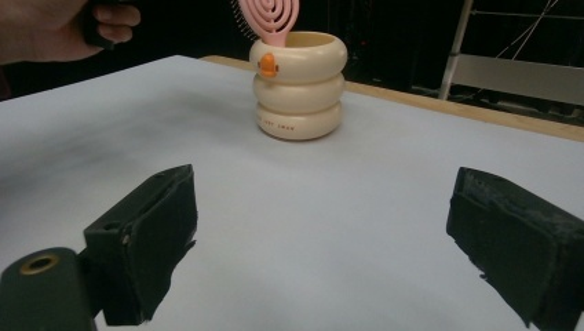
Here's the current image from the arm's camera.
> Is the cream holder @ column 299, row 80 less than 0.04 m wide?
no
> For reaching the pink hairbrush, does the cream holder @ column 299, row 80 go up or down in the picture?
up
